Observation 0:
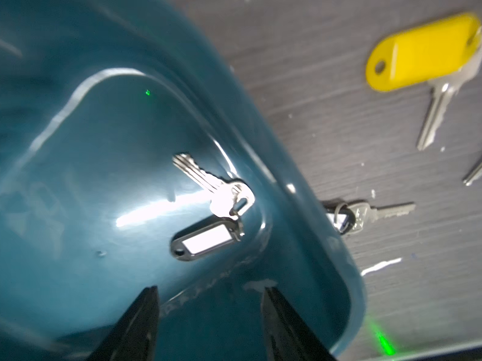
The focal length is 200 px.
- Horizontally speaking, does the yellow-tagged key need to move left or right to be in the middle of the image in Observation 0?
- Left.
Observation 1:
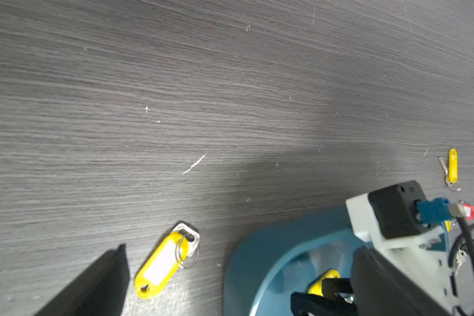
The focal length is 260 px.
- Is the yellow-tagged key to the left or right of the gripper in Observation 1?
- Left.
